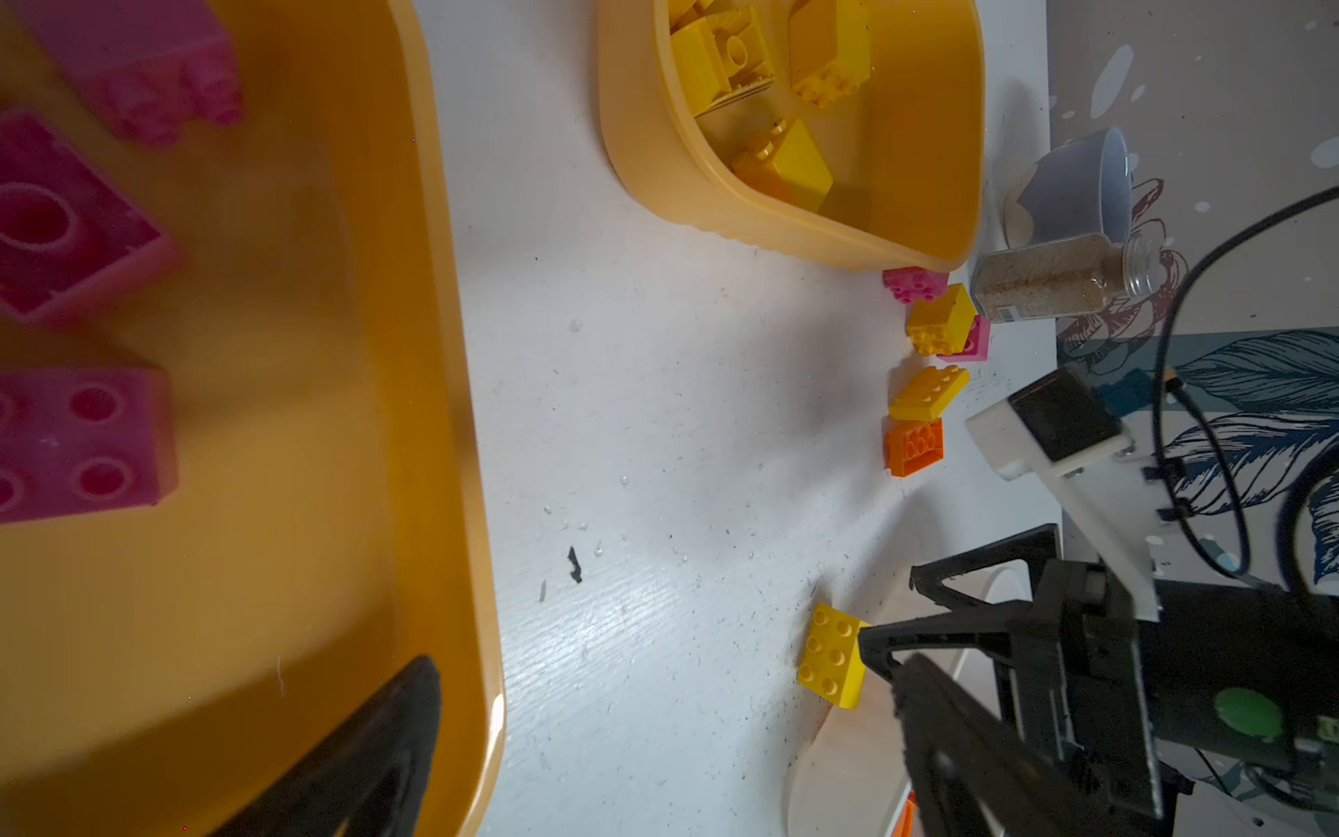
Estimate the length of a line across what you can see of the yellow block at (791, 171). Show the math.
Physical size ≈ 4.6 cm
Edge pixels: (759, 137), (821, 204)
Size in pixels = √((821 − 759)² + (204 − 137)²) = 91 px
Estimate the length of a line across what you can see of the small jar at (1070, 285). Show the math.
Physical size ≈ 5.9 cm
Edge pixels: (1061, 240), (1076, 314)
Size in pixels = √((1076 − 1061)² + (314 − 240)²) = 76 px
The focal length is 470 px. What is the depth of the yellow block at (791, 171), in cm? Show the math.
Distance from the camera = focal length × physical size / size in pixels = 470 × 4.6 / 91 = 23.8 cm
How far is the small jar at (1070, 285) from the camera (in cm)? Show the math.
Distance from the camera = focal length × physical size / size in pixels = 470 × 5.9 / 76 = 36.5 cm
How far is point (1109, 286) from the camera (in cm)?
36.8
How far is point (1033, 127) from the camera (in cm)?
51.8
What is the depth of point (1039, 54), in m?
0.522
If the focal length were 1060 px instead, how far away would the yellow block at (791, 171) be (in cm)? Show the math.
Distance from the camera = focal length × physical size / size in pixels = 1060 × 4.6 / 91 = 53.6 cm
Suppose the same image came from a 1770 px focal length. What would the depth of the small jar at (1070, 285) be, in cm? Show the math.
Distance from the camera = focal length × physical size / size in pixels = 1770 × 5.9 / 76 = 137.4 cm
